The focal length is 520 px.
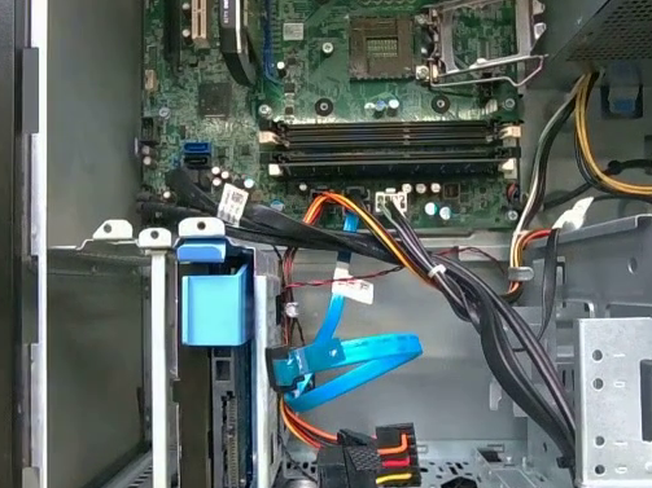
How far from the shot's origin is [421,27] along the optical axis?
340mm

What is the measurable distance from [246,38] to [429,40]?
0.410 feet

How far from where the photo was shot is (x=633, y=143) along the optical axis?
0.343m

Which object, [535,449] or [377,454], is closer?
[377,454]

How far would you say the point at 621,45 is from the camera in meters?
0.289

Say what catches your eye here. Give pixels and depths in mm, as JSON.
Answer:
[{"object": "black power connector", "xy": [398, 434], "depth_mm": 198}]

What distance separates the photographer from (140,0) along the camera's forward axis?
0.348 meters

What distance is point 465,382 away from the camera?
0.339 m

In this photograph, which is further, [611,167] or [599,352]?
[611,167]

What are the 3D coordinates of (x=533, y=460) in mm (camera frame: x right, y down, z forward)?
(128, 133, 311)

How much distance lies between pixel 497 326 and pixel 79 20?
25.2 cm

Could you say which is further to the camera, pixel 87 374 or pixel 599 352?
pixel 87 374

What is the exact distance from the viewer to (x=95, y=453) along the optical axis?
9.85 inches

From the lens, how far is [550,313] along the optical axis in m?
0.255

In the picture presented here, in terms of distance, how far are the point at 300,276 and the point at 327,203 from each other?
5.1cm

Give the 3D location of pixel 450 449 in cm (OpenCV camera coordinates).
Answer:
(8.2, 13.5, 33.2)

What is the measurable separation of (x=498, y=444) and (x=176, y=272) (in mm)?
250

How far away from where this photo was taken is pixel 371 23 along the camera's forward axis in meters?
0.341
